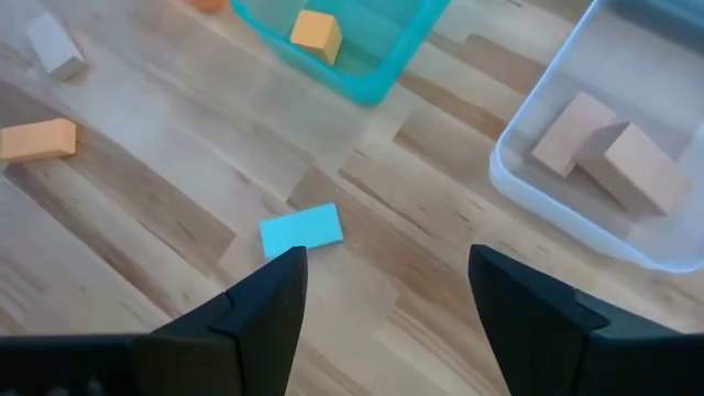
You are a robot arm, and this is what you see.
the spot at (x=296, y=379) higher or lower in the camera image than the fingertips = lower
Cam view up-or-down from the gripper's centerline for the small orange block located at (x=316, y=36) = up
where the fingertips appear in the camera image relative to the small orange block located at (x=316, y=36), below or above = below
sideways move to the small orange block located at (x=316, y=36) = 45 mm left
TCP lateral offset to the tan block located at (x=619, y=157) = 158 mm right
